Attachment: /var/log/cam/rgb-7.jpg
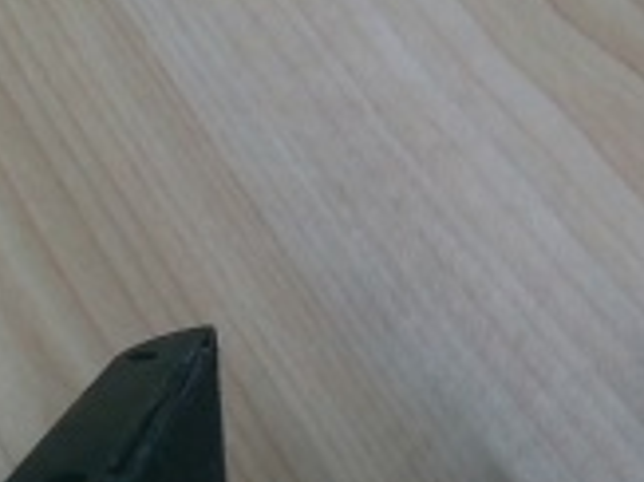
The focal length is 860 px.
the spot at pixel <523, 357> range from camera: 13.3 centimetres
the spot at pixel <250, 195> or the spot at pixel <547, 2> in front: The spot at pixel <250, 195>
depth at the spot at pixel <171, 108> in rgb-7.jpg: 14.2 centimetres
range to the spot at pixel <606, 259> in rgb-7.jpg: 14.2 centimetres
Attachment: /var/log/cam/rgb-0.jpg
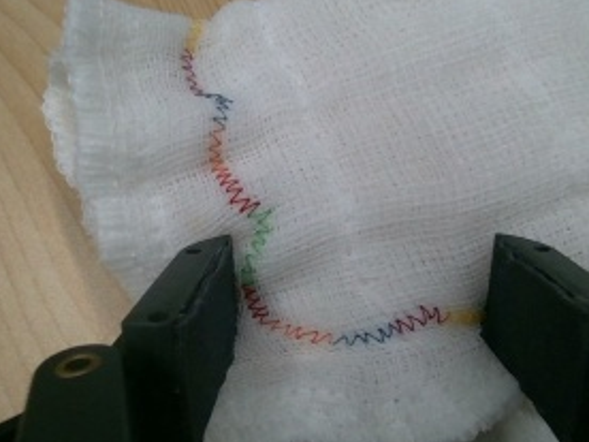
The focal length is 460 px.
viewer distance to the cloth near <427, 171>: 9.8 centimetres
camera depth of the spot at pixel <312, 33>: 11.8 centimetres
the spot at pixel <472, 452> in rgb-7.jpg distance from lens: 12.6 centimetres
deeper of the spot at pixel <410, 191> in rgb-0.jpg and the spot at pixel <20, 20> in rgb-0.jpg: The spot at pixel <20, 20> in rgb-0.jpg
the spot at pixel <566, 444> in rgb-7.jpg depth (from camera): 12.8 centimetres
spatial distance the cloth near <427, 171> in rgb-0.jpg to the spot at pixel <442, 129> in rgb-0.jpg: 1.1 centimetres
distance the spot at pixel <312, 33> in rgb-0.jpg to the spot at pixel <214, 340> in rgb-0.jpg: 8.0 centimetres
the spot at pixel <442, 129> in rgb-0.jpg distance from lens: 10.1 centimetres
